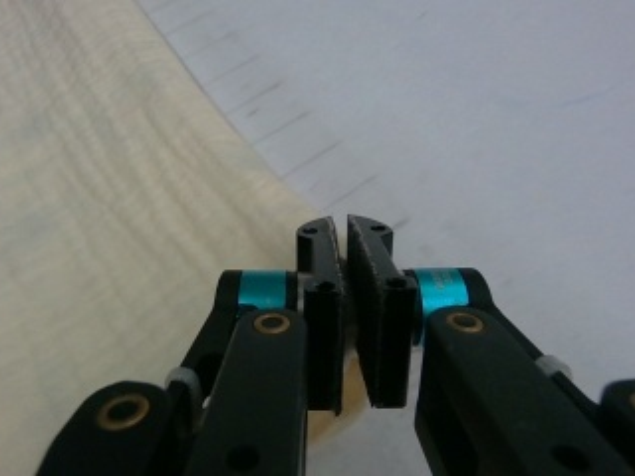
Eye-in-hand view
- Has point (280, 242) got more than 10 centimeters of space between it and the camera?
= yes
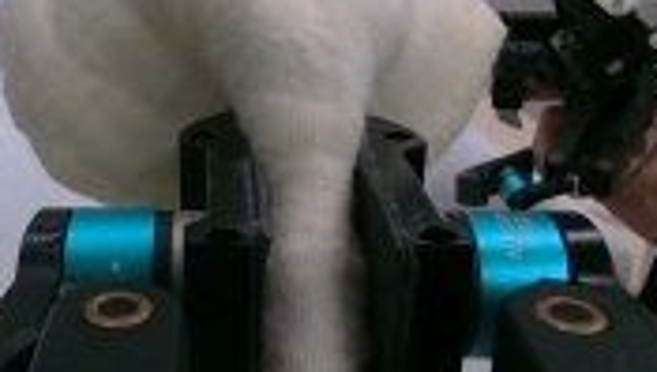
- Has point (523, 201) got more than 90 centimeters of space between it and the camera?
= no
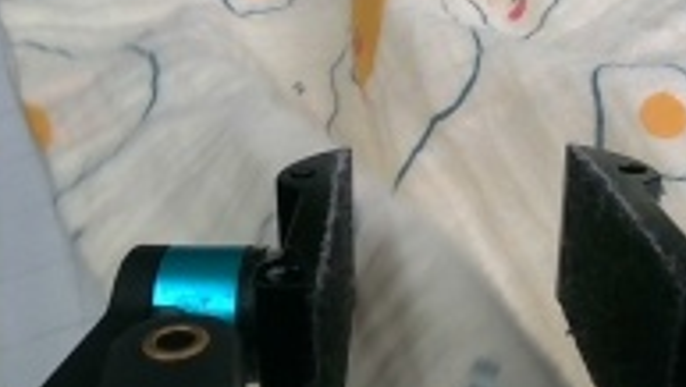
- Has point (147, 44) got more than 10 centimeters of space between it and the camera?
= yes
